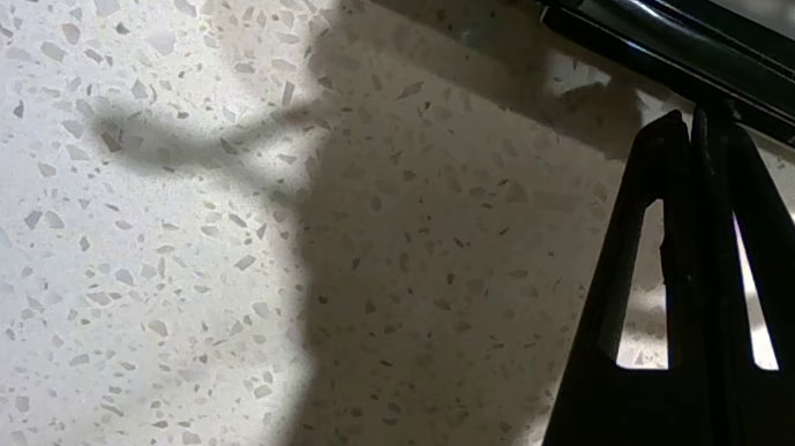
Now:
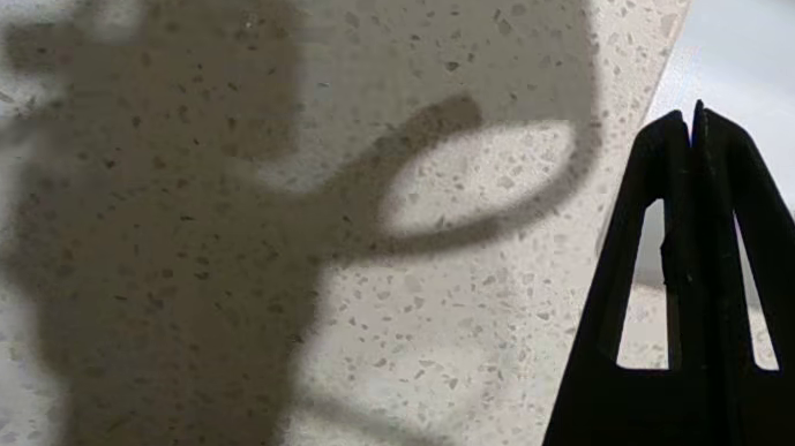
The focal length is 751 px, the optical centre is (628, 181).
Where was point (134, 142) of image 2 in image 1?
[351, 281]
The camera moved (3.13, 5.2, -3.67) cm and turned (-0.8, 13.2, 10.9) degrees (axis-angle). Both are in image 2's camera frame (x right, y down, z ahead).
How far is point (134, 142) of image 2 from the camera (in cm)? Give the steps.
In image 1: (351, 281)
Lens distortion: small
Without the rotation = (351, 281) rotated by (0.8, -13.2, -10.9) degrees = (161, 356)
Shift in y = 356 - 142 = 214 px
Pixels from centre = 356 - 181 = 175 px
Depth = (focal length × move down - pixels from centre × move ahead) / shift = (751 × 5.2 - 175 × (-3.67)) / 214 = (3905.2 - (-642.25)) / 214 = 4547.45 / 214 = 21.2 cm
